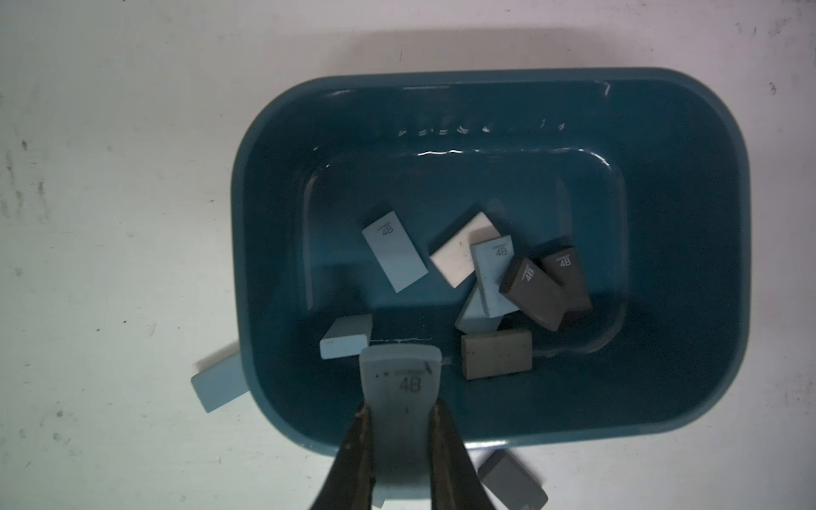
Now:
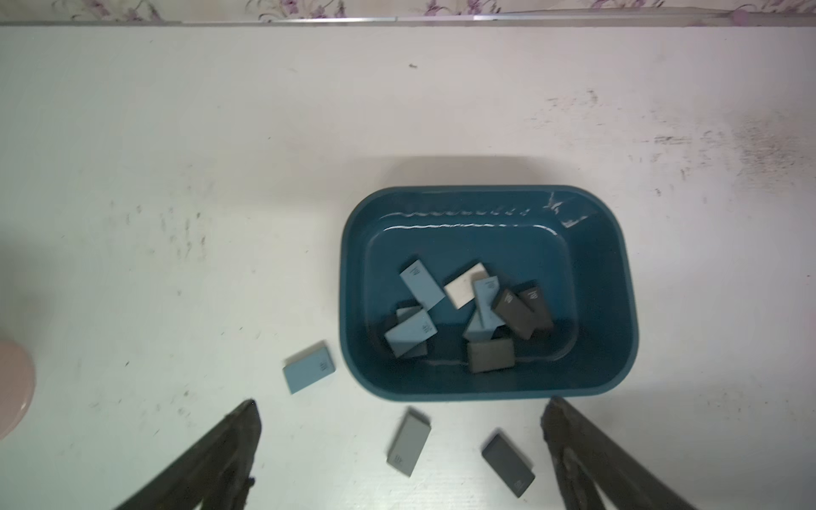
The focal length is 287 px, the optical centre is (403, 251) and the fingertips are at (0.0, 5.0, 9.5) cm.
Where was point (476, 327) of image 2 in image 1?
[476, 311]
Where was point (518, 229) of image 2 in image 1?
[546, 156]
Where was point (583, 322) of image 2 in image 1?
[634, 297]
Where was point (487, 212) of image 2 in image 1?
[499, 128]
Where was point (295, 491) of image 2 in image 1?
out of view
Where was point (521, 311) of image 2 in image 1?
[545, 290]
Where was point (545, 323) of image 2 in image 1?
[579, 303]
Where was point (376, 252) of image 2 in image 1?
[321, 199]
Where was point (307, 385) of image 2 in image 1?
[228, 401]
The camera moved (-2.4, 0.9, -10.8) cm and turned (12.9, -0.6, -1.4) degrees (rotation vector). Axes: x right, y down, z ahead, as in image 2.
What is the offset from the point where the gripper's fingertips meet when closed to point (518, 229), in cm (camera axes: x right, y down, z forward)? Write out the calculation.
Same point in image 1: (546, 156)
Lens distortion: small
Corrected for the turn = (546, 156) rotated by (-12.9, 0.6, 1.4) degrees = (545, 227)
Disparity in x = 545 - 518 = 27 px
Pixels from centre = 545 - 403 = 142 px
Depth = (focal length * move right - pixels from centre * move ahead) / disparity = (287 * (-2.4) - 142 * (-10.8)) / 27 = (-688.8 - (-1533.6)) / 27 = 844.8 / 27 = 31.3 cm
Right of the camera ~ 12.5 cm
Down from the camera ~ -2.2 cm
From the fingertips = (right, down, depth) - fingertips = (12.5, -2.2, 31.3) - (0.0, 5.0, 9.5) = (12.5, -7.2, 21.8) cm
Between the fingers? no
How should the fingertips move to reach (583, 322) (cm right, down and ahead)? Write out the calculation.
Same point in image 1: (634, 297)
Lens distortion: small
Corrected for the turn = (634, 297) rotated by (-12.9, 0.6, 1.4) degrees = (653, 374)
Disparity in x = 653 - 583 = 70 px
Pixels from centre = 653 - 403 = 250 px
Depth = (focal length * move right - pixels from centre * move ahead) / disparity = (287 * (-2.4) - 250 * (-10.8)) / 70 = (-688.8 - (-2700)) / 70 = 2011.2 / 70 = 28.7 cm
Right of the camera ~ 18.1 cm
Down from the camera ~ 6.7 cm
From the fingertips = (right, down, depth) - fingertips = (18.1, 6.7, 28.7) - (0.0, 5.0, 9.5) = (18.1, 1.7, 19.2) cm
Between the fingers? no
